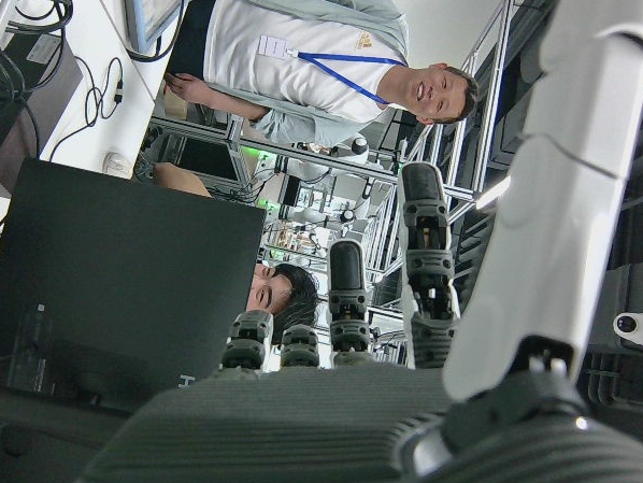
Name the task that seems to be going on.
Possibly testing a robot hand; unclear
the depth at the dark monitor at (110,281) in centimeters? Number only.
60.8
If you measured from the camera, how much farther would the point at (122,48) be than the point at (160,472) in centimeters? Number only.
92.8
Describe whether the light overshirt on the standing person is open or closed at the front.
The overshirt is open at the front.
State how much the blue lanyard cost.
Can't tell from the photo
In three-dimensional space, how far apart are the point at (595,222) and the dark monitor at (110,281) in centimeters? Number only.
61.4
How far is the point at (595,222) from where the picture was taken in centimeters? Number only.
7.5
